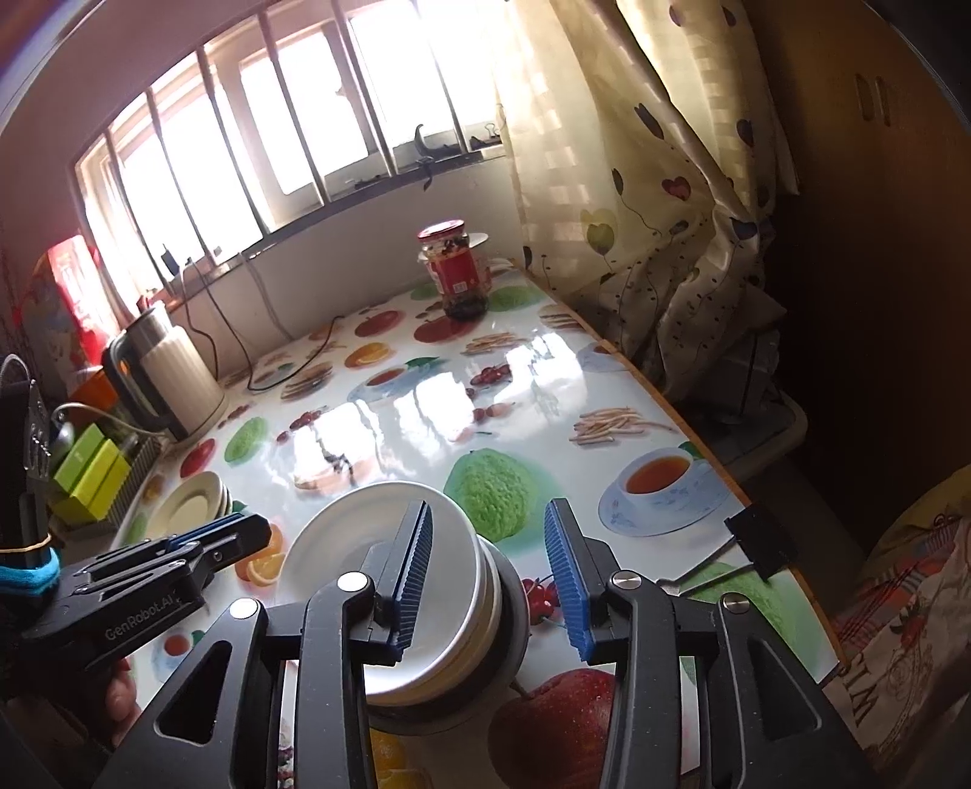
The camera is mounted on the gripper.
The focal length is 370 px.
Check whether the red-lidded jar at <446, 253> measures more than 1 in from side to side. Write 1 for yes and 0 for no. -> 1
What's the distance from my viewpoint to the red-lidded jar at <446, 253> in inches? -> 17.8 in
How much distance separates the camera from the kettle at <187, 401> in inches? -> 18.8 in
